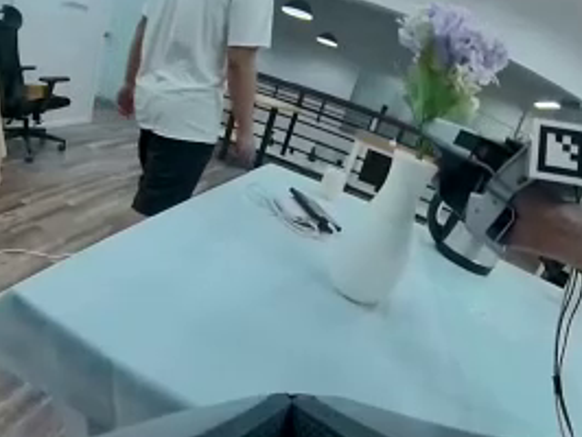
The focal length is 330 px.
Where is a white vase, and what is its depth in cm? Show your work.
Pixel: (375, 241)
Opposite edges: (348, 298), (410, 153)
Size in the image = sqrt((410 - 348)^2 + (298 - 153)^2) = 158 px
Real size ≈ 20.0 cm
Depth = focal length * real size / size in the image = 330 * 20.0 / 158 = 41.8 cm
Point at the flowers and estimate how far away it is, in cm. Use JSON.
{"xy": [449, 57], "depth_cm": 33.5}
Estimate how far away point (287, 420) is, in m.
0.099
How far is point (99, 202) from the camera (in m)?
1.963
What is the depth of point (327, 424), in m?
0.087
